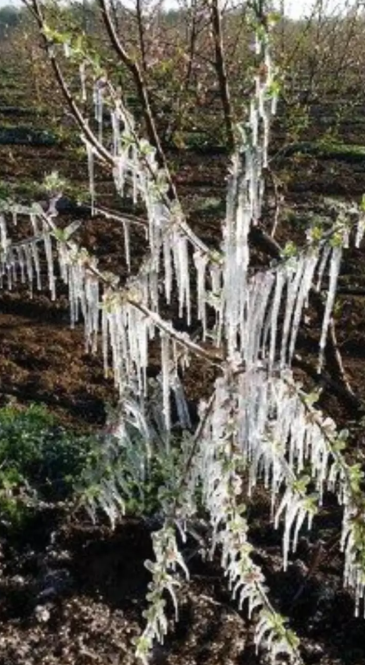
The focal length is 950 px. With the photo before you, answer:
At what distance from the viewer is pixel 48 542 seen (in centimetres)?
420

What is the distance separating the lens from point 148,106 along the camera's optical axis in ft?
11.5

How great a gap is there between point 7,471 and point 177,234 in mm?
2338

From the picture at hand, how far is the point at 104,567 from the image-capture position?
159 inches

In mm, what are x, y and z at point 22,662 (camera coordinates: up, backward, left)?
(-1196, -3514, 583)

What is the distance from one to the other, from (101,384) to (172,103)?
3.39 m

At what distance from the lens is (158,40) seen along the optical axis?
10389 millimetres

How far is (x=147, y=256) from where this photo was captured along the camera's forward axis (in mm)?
2629

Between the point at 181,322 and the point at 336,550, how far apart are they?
2.66 metres

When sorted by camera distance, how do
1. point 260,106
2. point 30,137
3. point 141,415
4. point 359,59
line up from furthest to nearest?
point 359,59, point 30,137, point 141,415, point 260,106

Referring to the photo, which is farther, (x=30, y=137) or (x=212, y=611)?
(x=30, y=137)

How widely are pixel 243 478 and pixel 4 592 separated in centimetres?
129

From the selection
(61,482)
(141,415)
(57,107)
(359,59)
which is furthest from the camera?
(359,59)

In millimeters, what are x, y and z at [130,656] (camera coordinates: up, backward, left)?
(-1195, -3566, 193)

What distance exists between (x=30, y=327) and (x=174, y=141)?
5.54 feet

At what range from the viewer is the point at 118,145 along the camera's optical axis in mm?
2451

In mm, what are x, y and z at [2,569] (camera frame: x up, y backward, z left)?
(-993, -4045, 755)

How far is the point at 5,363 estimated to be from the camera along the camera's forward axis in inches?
240

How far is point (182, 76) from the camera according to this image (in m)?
8.61

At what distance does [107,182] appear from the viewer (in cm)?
1097

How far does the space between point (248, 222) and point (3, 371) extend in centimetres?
384

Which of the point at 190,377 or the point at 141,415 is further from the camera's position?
the point at 190,377
